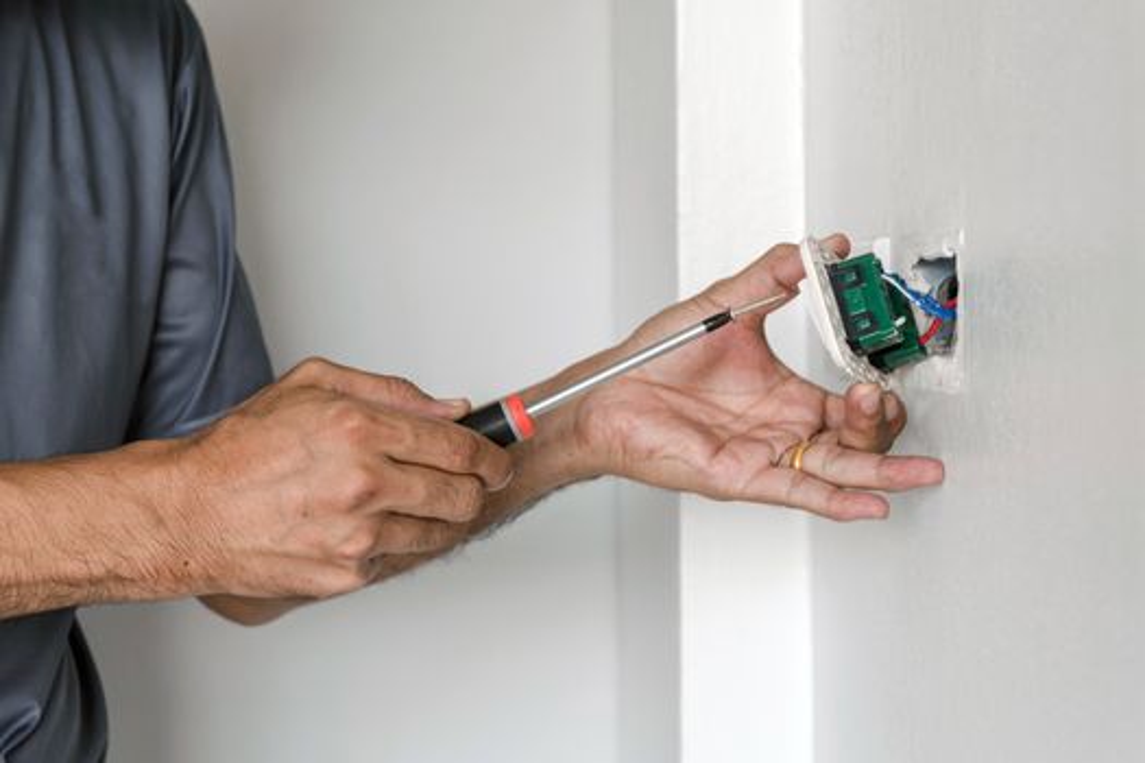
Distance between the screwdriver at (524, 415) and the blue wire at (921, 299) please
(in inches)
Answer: 6.4
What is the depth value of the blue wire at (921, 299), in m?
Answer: 0.754
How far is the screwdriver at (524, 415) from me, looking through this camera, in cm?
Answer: 77.7
